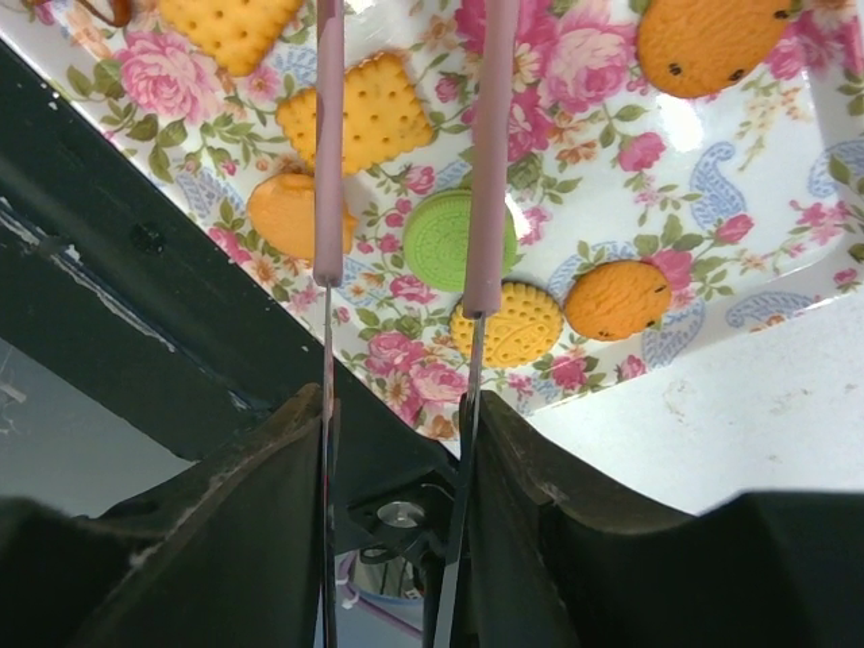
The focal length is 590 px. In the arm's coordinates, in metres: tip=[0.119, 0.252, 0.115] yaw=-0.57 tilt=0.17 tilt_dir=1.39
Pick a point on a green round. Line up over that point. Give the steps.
Green round: at (435, 243)
Going straight down, the gripper lands at: (416, 206)
Gap right in the picture ≈ 0.008 m
Gap up in the picture ≈ -0.015 m
Picture right, in the arm's axes = (cos(yaw), sin(yaw)) = (cos(-0.57), sin(-0.57)) = (0.842, -0.540)
Picture up, in the arm's axes = (-sin(yaw), cos(yaw)) = (0.540, 0.842)
Move = gap right × picture right + gap up × picture up = 0.008 × (0.842, -0.540) + (-0.015) × (0.540, 0.842) = (-0.001, -0.017) m
Goal = tip + move = (0.119, 0.252) + (-0.001, -0.017) = (0.118, 0.235) m
Distance to move = √((-0.001)² + (-0.017)²) = 0.017 m
Already lined up (within 0.02 m)? 0.017 < 0.02, so yes
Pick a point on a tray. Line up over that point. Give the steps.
Tray: at (725, 185)
Going straight down, the gripper lands at: (416, 206)
Gap right in the picture ≈ 0.114 m
Gap up in the picture ≈ 0.010 m
Picture right, in the arm's axes = (cos(yaw), sin(yaw)) = (cos(-0.57), sin(-0.57)) = (0.842, -0.540)
Picture up, in the arm's axes = (-sin(yaw), cos(yaw)) = (0.540, 0.842)
Move = gap right × picture right + gap up × picture up = 0.114 × (0.842, -0.540) + 0.010 × (0.540, 0.842) = (0.101, -0.053) m
Goal = tip + move = (0.119, 0.252) + (0.101, -0.053) = (0.220, 0.199) m
Distance to move = √(0.101² + (-0.053)²) = 0.114 m
Already lined up (within 0.02 m)? 0.114 ≥ 0.02, so no
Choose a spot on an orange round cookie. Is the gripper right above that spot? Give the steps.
Orange round cookie: at (617, 303)
Going straight down, the gripper lands at: (416, 206)
Gap right in the picture ≈ 0.085 m
Gap up in the picture ≈ -0.042 m
Picture right, in the arm's axes = (cos(yaw), sin(yaw)) = (cos(-0.57), sin(-0.57)) = (0.842, -0.540)
Picture up, in the arm's axes = (-sin(yaw), cos(yaw)) = (0.540, 0.842)
Move = gap right × picture right + gap up × picture up = 0.085 × (0.842, -0.540) + (-0.042) × (0.540, 0.842) = (0.049, -0.081) m
Goal = tip + move = (0.119, 0.252) + (0.049, -0.081) = (0.168, 0.171) m
Distance to move = √(0.049² + (-0.081)²) = 0.095 m
Lined up (within 0.02 m)? 0.095 ≥ 0.02, so no
